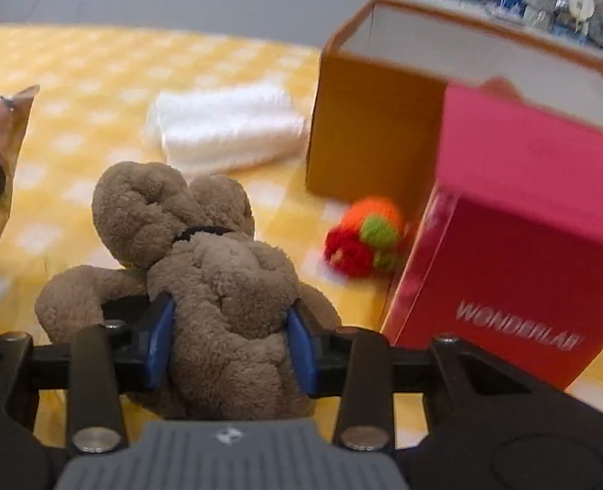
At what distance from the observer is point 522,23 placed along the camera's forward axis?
1.454 m

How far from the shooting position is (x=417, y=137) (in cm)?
28.4

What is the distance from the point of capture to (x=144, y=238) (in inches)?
5.55

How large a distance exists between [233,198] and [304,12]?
1656 millimetres

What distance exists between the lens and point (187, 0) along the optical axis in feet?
5.354

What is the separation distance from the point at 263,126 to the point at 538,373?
0.263 m

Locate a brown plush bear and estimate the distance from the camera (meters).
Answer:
(215, 264), 0.133 meters

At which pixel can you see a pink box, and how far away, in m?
(539, 240), 0.165 m

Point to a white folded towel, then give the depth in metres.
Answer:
(224, 130), 0.342 metres

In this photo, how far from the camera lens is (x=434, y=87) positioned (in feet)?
0.848

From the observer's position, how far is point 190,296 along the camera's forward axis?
0.126 metres

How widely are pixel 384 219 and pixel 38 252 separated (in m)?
0.221

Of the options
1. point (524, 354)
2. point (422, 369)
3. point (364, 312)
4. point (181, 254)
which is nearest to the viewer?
point (422, 369)

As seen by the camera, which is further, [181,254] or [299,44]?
[299,44]

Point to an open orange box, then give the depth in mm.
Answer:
(392, 118), 282 mm

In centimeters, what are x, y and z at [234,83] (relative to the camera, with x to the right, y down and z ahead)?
(-7.2, -17.8, 48.1)

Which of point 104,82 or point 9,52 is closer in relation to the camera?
point 104,82

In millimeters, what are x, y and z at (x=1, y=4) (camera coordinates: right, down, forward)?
(-1569, -1267, 1803)

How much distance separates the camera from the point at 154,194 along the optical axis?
14.4 cm

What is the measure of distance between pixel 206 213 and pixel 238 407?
6.6cm

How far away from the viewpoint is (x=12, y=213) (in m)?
0.288
